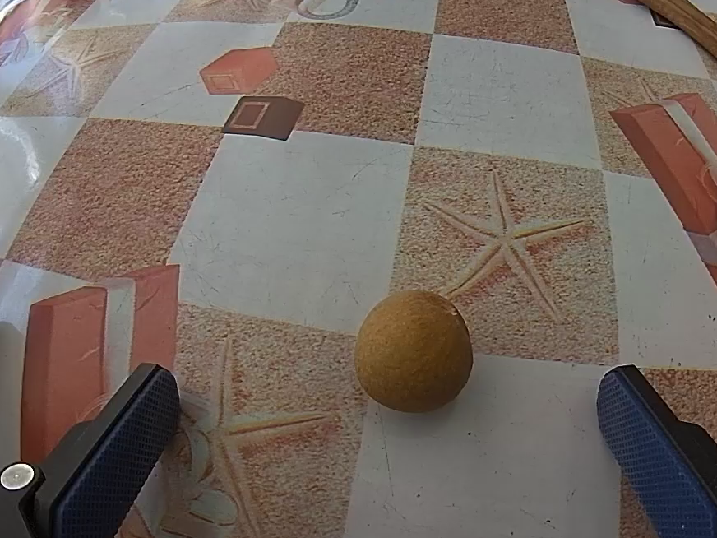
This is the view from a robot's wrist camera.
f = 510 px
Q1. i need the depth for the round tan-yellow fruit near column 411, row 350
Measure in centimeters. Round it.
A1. 10 centimeters

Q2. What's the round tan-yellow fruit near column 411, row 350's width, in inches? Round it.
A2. 1 inch

